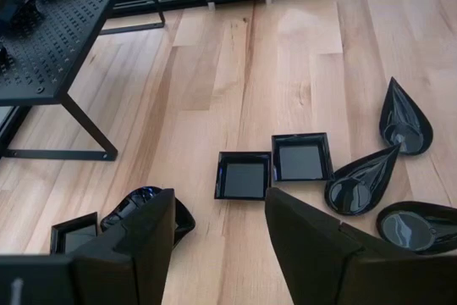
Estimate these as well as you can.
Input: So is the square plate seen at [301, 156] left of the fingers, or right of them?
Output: Right, that's it.
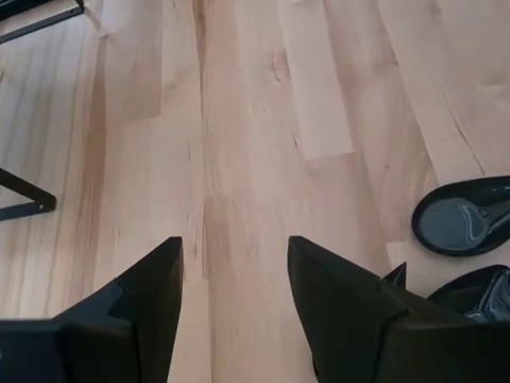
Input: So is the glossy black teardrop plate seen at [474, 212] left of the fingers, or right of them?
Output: Right, that's it.
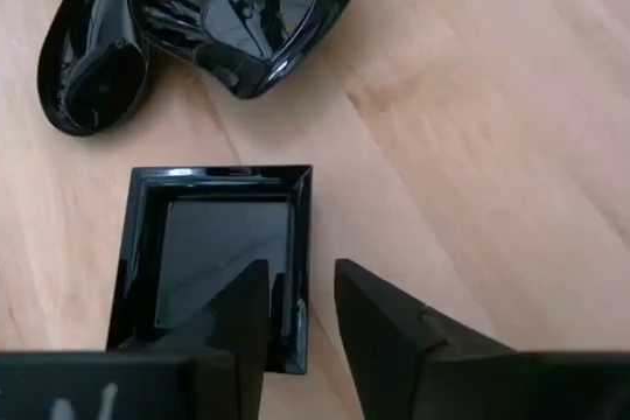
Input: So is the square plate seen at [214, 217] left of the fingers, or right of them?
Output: Left, that's it.
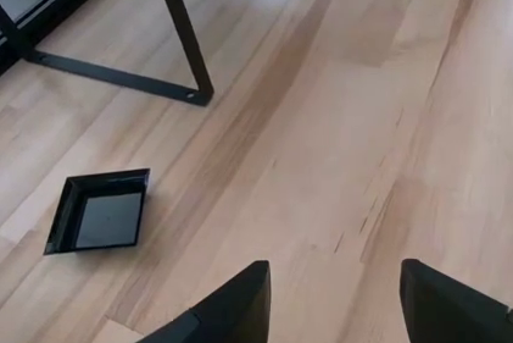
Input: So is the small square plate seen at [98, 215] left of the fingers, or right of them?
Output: Left, that's it.
